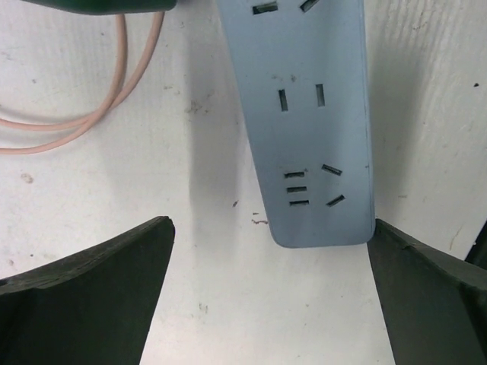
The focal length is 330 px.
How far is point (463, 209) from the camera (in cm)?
15.5
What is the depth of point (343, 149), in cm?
11.9
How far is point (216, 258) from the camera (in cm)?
19.1
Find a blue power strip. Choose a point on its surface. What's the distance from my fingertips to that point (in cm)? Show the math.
Where the fingertips would meet: pixel (269, 224), depth ≈ 14.9 cm
Blue power strip: pixel (306, 114), depth ≈ 11.4 cm
Ahead = object depth - fingertip depth = 11.4 - 14.9 = -3.5 cm
Right of the fingertips ≈ 1.4 cm
Down from the fingertips ≈ -4.2 cm
Distance = √(ahead² + right² + down²) = √((-3.5)² + 1.4² + (-4.2)²) = 5.6 cm
